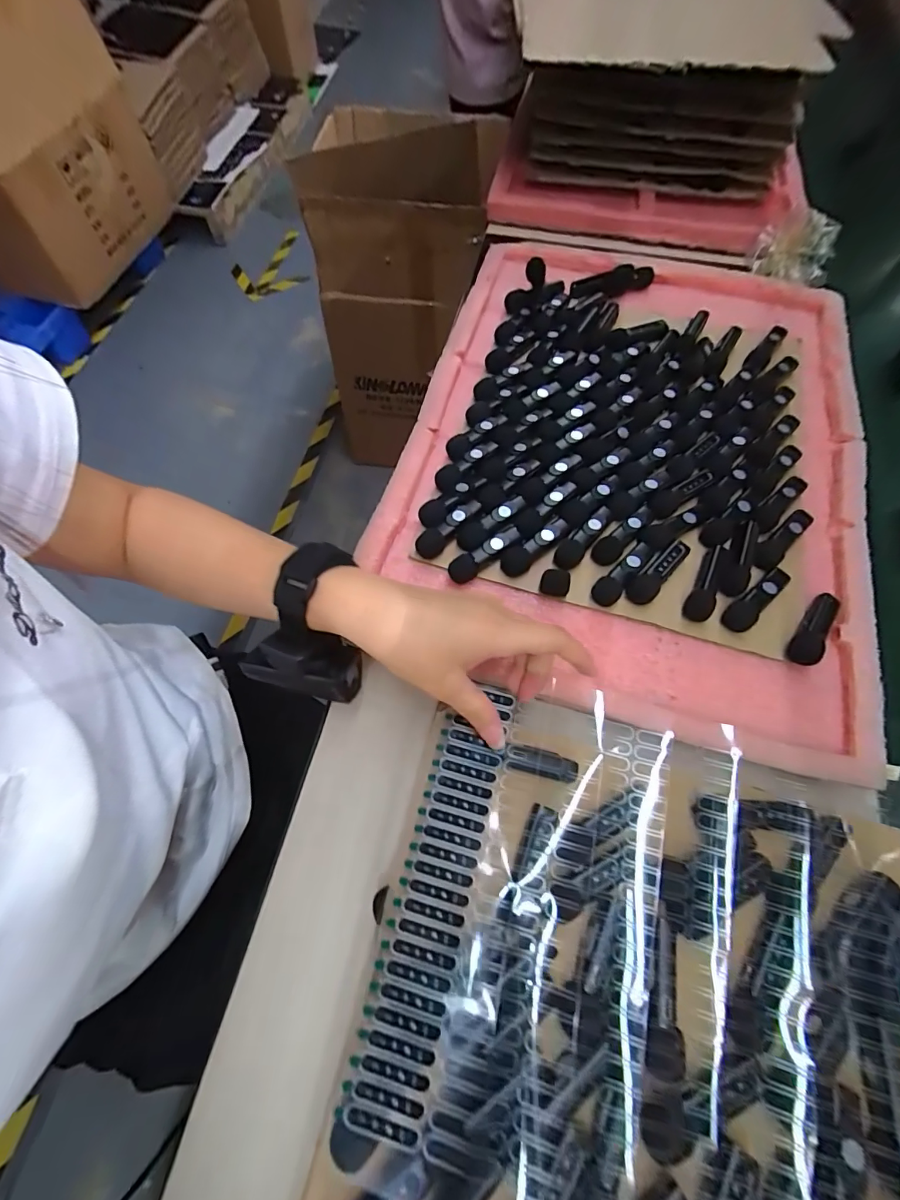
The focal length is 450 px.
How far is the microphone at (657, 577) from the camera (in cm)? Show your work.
Opposite edges: (687, 544), (630, 602)
Real size parallel to the image plane ≈ 6.1 cm
Size in pixels = √((687 - 630)² + (602 - 544)²) = 81 px
Distance = focal length · real size / size in pixels = 450 · 6.1 / 81 = 33.9 cm
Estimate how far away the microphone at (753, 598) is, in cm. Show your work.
Opposite edges: (784, 571), (726, 629)
Real size parallel to the image plane ≈ 6.0 cm
Size in pixels = √((784 - 726)² + (629 - 571)²) = 82 px
Distance = focal length · real size / size in pixels = 450 · 6.0 / 82 = 32.9 cm
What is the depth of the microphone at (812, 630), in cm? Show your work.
Opposite edges: (833, 595), (798, 666)
Real size parallel to the image plane ≈ 5.6 cm
Size in pixels = √((833 - 798)² + (666 - 595)²) = 79 px
Distance = focal length · real size / size in pixels = 450 · 5.6 / 79 = 31.9 cm
